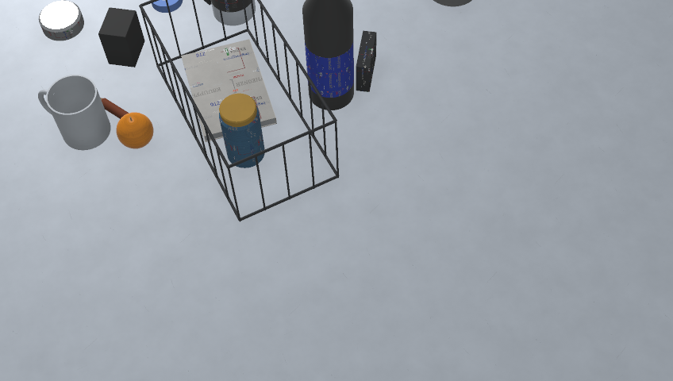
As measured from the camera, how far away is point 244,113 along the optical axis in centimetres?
162.7

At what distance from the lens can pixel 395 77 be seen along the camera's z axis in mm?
1844

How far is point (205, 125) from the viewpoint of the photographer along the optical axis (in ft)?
5.17

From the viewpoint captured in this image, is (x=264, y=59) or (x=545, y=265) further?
(x=264, y=59)

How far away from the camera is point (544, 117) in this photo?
5.859 ft

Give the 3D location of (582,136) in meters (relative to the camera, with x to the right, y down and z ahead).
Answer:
(0.458, -0.101, 1.761)

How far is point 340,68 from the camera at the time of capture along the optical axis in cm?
170.7

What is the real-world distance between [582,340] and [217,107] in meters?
0.79

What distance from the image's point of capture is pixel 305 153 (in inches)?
69.06

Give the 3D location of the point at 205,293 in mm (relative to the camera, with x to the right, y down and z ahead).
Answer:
(-224, 175, 1607)

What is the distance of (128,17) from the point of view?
5.976ft

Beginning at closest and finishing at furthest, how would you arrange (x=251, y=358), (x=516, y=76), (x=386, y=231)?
(x=251, y=358) → (x=386, y=231) → (x=516, y=76)

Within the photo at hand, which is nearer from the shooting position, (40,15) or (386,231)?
(386,231)

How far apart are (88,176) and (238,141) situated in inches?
11.83

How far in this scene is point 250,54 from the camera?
1.86 metres

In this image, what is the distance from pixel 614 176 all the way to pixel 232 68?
2.461 ft

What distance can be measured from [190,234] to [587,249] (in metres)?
0.69
